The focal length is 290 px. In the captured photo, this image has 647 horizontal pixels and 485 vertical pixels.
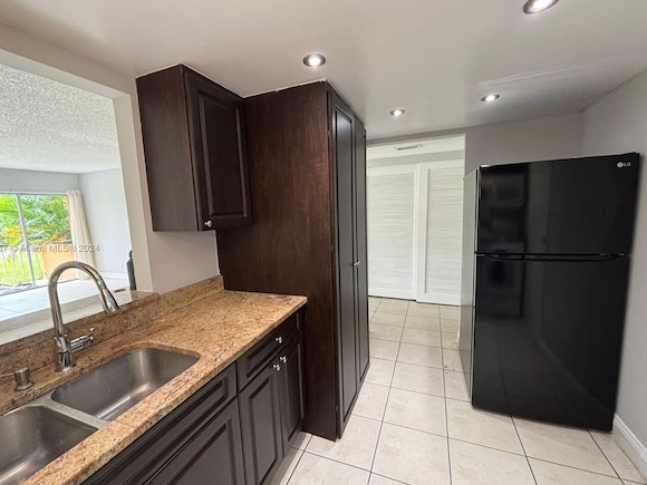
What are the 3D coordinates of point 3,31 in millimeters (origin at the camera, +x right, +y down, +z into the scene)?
(-1159, -761, 1010)

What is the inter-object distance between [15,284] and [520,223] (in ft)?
16.2

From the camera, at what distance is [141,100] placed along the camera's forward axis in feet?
4.84

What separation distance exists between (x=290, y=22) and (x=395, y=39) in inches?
18.2

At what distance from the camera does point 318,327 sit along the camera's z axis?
1.77m

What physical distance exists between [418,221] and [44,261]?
4706mm

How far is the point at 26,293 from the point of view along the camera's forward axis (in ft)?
10.2

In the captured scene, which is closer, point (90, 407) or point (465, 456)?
point (90, 407)

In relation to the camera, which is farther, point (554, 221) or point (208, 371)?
point (554, 221)

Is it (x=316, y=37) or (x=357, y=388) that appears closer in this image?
(x=316, y=37)

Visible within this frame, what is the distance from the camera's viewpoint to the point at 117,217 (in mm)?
4614

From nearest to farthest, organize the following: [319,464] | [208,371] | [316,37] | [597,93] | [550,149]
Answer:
[208,371]
[316,37]
[319,464]
[597,93]
[550,149]

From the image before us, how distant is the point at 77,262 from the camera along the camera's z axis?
103 cm

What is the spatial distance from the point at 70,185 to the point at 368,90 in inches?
211

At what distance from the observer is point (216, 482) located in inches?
41.8

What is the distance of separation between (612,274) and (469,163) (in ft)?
4.77

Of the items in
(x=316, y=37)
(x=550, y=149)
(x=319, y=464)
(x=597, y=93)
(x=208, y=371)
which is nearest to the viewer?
(x=208, y=371)

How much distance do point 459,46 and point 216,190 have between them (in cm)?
135

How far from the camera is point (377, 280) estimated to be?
15.1ft

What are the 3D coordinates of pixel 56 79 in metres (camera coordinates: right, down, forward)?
(-1.19, -0.72, 1.24)

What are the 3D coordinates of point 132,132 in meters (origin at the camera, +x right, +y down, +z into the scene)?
(-1.00, -0.57, 1.46)

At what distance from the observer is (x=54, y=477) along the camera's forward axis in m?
0.60

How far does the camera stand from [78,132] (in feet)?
8.70
